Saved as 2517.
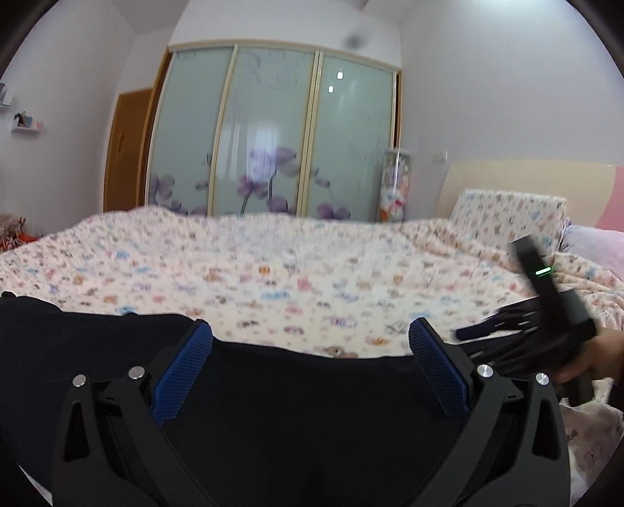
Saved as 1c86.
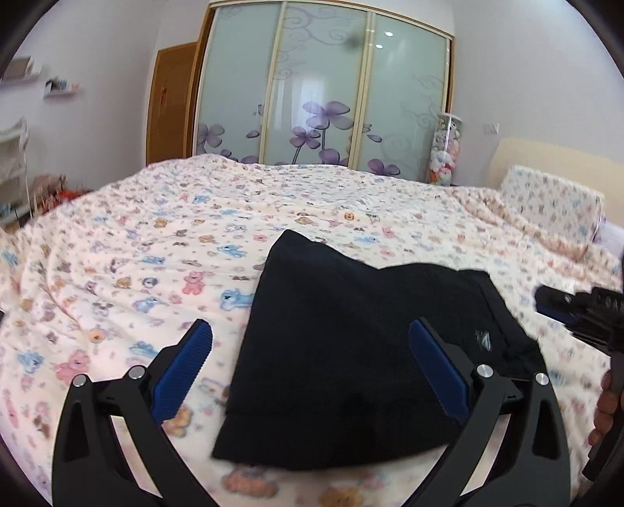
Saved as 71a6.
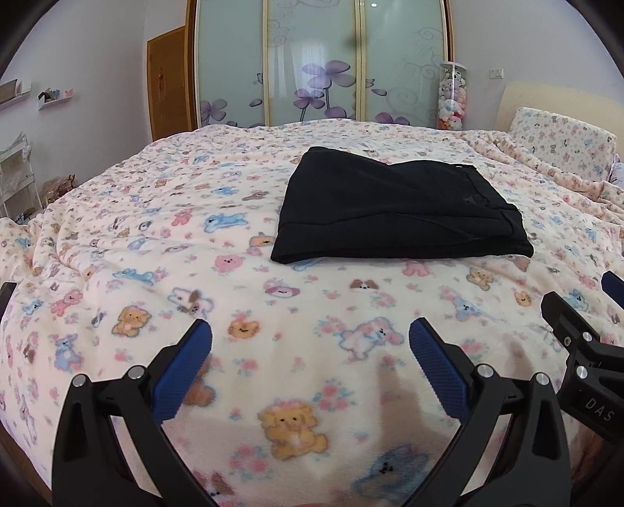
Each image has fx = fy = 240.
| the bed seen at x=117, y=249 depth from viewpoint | 23 centimeters |
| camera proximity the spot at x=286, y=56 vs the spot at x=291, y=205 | the spot at x=291, y=205 |
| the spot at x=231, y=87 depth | 178 centimeters |
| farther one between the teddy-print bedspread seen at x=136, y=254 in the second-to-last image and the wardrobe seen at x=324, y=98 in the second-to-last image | the wardrobe |
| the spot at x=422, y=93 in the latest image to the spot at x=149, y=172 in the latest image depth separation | 120 centimeters |
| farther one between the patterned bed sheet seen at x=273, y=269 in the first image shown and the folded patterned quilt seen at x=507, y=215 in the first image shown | the folded patterned quilt |
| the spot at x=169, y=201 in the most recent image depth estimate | 36 centimeters |
